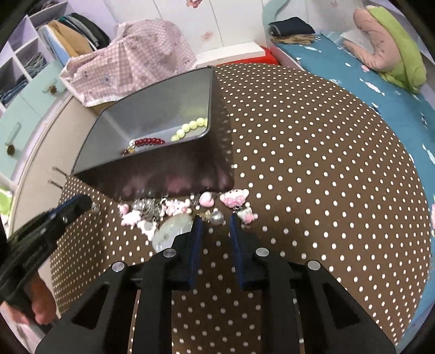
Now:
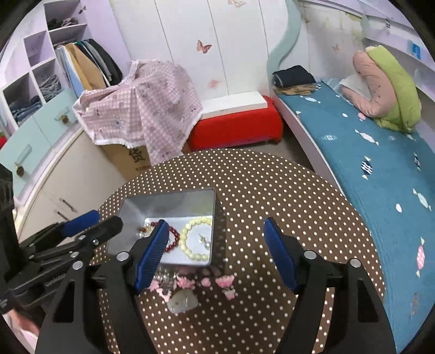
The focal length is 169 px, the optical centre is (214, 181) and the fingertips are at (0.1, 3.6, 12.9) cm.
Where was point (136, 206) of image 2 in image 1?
[119, 125]
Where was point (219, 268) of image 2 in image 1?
[226, 174]
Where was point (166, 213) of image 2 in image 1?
[154, 129]
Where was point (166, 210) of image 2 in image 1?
[154, 126]
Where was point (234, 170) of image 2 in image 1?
[235, 78]
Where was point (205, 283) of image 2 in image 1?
[205, 202]
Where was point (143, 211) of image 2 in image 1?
[128, 132]
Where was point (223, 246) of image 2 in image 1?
[230, 150]
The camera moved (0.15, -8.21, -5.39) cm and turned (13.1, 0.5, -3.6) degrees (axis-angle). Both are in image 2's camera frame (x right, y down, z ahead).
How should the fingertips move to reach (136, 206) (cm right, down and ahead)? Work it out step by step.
Same point in image 1: (119, 125)
Lens distortion: too large to triangulate
Depth ≈ 24.7 cm
Right of the camera ≈ -12.4 cm
Down from the camera ≈ 4.0 cm
From the fingertips = (right, down, depth) − fingertips = (-12.4, 4.0, 24.7) − (0.1, 3.6, 12.9) = (-12.5, 0.4, 11.8) cm
Between the fingers? no
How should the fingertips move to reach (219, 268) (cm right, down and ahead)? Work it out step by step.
Same point in image 1: (226, 174)
Lens distortion: too large to triangulate
Depth ≈ 18.8 cm
Right of the camera ≈ 0.6 cm
Down from the camera ≈ 10.8 cm
From the fingertips = (right, down, depth) − fingertips = (0.6, 10.8, 18.8) − (0.1, 3.6, 12.9) = (0.5, 7.2, 5.9) cm
Between the fingers? no
